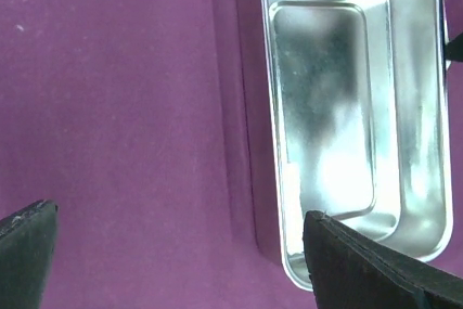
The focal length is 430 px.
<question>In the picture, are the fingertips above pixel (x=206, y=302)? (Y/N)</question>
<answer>Y</answer>
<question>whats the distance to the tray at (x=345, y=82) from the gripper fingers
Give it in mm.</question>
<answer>250 mm</answer>
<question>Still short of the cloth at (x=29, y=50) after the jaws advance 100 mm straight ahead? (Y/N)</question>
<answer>Y</answer>
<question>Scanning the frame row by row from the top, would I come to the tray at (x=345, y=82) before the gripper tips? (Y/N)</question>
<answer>Y</answer>
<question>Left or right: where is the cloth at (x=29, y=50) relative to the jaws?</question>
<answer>Left</answer>
